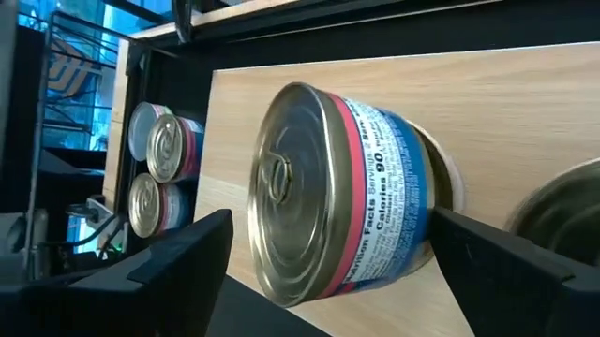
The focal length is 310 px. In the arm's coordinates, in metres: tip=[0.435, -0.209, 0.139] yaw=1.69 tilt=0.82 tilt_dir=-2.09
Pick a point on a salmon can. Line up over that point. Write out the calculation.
Salmon can: at (354, 172)
Where the gripper would land: (335, 221)
Offset right in the picture ≈ 0.012 m
Offset up in the picture ≈ 0.017 m
Picture right, in the arm's axes = (cos(yaw), sin(yaw)) = (cos(1.69), sin(1.69)) = (-0.119, 0.993)
Picture up, in the arm's axes = (-sin(yaw), cos(yaw)) = (-0.993, -0.119)
Move = offset right · picture right + offset up · picture up = 0.012 · (-0.119, 0.993) + 0.017 · (-0.993, -0.119) = (-0.018, 0.010) m
New position = tip + move = (0.435, -0.209) + (-0.018, 0.010) = (0.417, -0.199) m
Length of the move = √((-0.018)² + 0.010²) = 0.021 m
Already lined up (within 0.02 m)? 0.021 ≥ 0.02, so no
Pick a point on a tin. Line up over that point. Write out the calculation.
Tin: at (148, 111)
Where the gripper would land: (335, 221)
Offset right in the picture ≈ -0.378 m
Offset up in the picture ≈ 0.126 m
Picture right, in the arm's axes = (cos(yaw), sin(yaw)) = (cos(1.69), sin(1.69)) = (-0.119, 0.993)
Picture up, in the arm's axes = (-sin(yaw), cos(yaw)) = (-0.993, -0.119)
Move = offset right · picture right + offset up · picture up = -0.378 · (-0.119, 0.993) + 0.126 · (-0.993, -0.119) = (-0.080, -0.390) m
New position = tip + move = (0.435, -0.209) + (-0.080, -0.390) = (0.355, -0.599) m
Length of the move = √((-0.080)² + (-0.390)²) = 0.398 m
Already lined up (within 0.02 m)? 0.398 ≥ 0.02, so no
